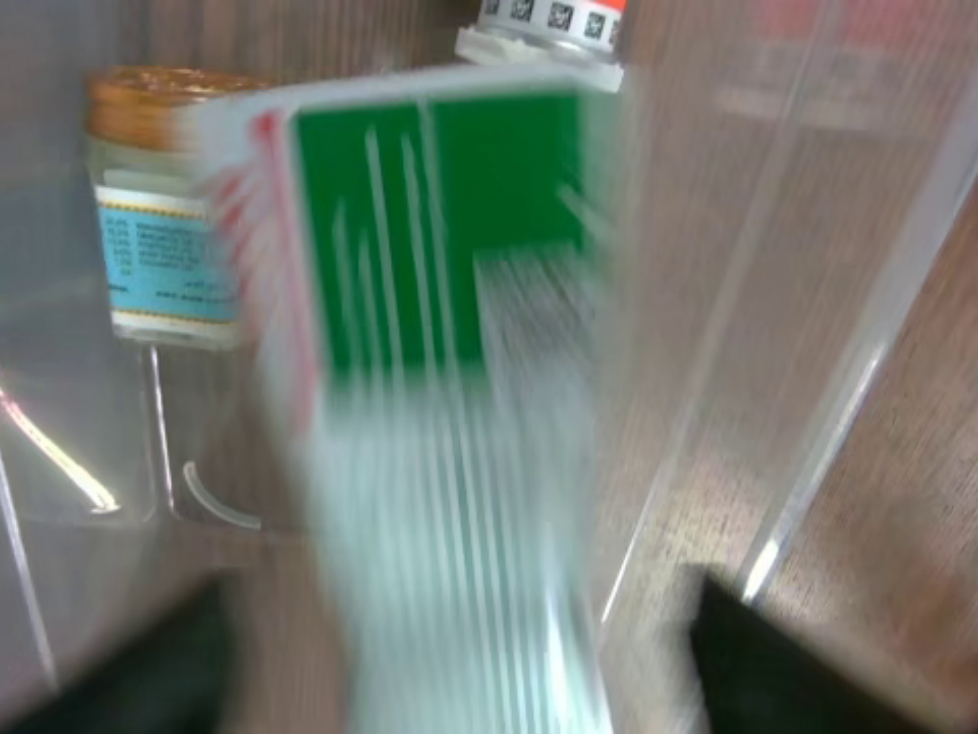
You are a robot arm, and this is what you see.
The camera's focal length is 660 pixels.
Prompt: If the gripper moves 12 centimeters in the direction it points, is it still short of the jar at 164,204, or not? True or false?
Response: false

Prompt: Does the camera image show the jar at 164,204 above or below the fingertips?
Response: above

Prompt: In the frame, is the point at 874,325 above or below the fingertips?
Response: above

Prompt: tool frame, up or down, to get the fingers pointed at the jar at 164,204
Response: up

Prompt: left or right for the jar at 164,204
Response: left

